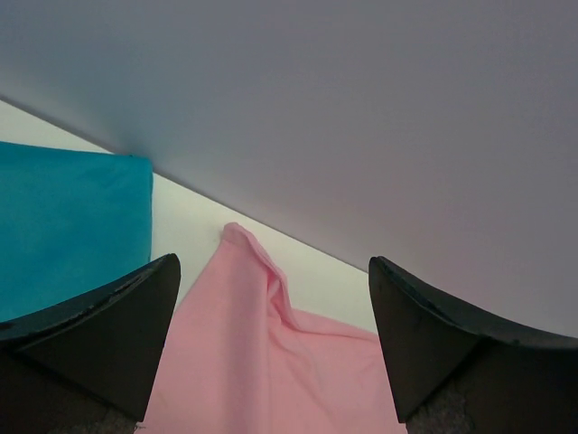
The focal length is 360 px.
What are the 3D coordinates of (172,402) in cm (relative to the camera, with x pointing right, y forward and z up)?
(-11.3, 34.6, -17.8)

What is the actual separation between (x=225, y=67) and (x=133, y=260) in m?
0.209

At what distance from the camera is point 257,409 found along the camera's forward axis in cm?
38.2

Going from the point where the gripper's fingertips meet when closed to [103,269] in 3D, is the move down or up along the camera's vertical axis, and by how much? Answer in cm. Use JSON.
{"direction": "down", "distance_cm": 3.0}

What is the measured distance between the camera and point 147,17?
0.274 m

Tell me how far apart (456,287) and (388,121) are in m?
0.343

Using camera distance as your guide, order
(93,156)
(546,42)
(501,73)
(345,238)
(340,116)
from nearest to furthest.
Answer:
(546,42) → (501,73) → (340,116) → (93,156) → (345,238)

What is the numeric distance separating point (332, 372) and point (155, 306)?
377mm

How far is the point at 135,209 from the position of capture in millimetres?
384

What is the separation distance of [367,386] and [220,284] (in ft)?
0.769

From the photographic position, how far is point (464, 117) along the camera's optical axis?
0.952 ft

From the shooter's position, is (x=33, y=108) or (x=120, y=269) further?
(x=33, y=108)

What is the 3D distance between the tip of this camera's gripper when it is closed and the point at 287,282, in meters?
0.327

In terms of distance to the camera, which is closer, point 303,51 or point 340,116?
point 303,51

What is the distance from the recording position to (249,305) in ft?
1.410

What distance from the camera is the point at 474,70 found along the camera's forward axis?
25.6cm

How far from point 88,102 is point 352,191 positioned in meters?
0.298

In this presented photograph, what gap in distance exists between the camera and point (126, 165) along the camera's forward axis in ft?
1.312

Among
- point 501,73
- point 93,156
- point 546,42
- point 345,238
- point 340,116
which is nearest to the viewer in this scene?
point 546,42

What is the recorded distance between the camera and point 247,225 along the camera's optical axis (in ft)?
1.580

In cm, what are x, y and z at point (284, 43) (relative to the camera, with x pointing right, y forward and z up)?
(-0.2, 26.9, 13.5)

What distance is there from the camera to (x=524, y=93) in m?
0.262

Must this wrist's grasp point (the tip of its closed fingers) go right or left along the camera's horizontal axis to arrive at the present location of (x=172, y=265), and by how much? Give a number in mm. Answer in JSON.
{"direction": "left", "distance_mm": 40}

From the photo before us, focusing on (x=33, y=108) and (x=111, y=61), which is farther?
(x=33, y=108)

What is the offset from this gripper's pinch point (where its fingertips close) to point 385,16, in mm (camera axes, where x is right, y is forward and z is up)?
(71, 88, 155)

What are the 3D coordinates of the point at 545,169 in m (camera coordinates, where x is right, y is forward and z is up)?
(0.233, 0.318, 0.047)

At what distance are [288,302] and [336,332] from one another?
0.266 feet
